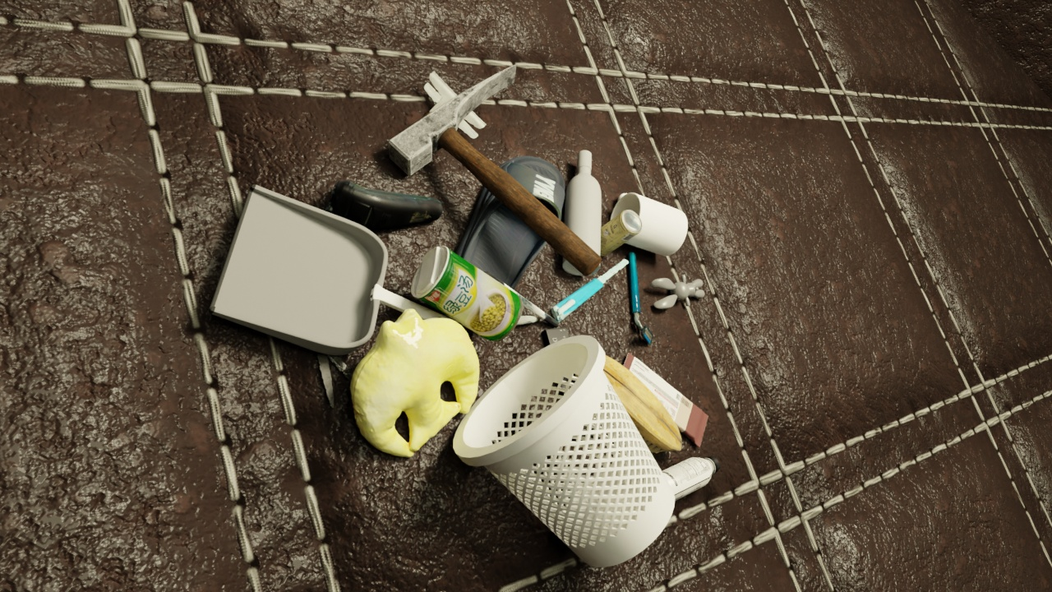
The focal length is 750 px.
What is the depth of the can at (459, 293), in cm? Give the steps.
Edge pixels: (419, 265), (516, 324)
Actual span across the view ≈ 13.3 cm
Span in the image = sqrt((516 - 419)^2 + (324 - 265)^2) = 114 px
Depth = focal length * actual span / span in the image = 750 * 13.3 / 114 = 87.5 cm
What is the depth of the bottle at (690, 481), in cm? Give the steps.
Edge pixels: (668, 484), (716, 461)
Actual span across the view ≈ 7.1 cm
Span in the image = sqrt((716 - 668)^2 + (484 - 461)^2) = 53 px
Depth = focal length * actual span / span in the image = 750 * 7.1 / 53 = 100.5 cm
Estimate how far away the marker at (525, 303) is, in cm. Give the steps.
Edge pixels: (502, 284), (557, 325)
Actual span across the view ≈ 8.7 cm
Span in the image = sqrt((557 - 502)^2 + (325 - 284)^2) = 69 px
Depth = focal length * actual span / span in the image = 750 * 8.7 / 69 = 94.6 cm
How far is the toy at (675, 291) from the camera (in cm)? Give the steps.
Edge pixels: (651, 286), (703, 282)
Actual span across the view ≈ 7.9 cm
Span in the image = sqrt((703 - 651)^2 + (286 - 282)^2) = 52 px
Depth = focal length * actual span / span in the image = 750 * 7.9 / 52 = 113.9 cm
